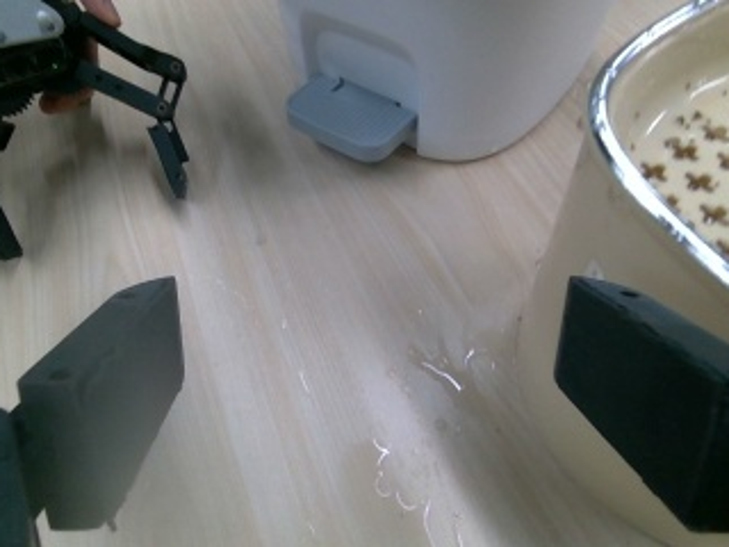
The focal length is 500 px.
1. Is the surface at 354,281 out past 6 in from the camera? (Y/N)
Y
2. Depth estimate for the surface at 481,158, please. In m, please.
The camera is 0.283 m from the surface at 481,158.
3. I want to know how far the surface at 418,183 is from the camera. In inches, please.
10.9 in, roughly.
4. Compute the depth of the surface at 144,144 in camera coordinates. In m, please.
Depth: 0.300 m.
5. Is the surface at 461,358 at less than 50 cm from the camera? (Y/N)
Y
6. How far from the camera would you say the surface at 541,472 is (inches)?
Roughly 7.8 in.
